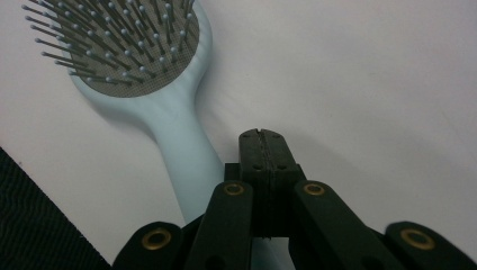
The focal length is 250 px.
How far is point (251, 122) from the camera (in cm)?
13.9
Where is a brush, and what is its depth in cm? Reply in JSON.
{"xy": [133, 44], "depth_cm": 9.7}
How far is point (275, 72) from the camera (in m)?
0.145
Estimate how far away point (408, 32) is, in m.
0.151
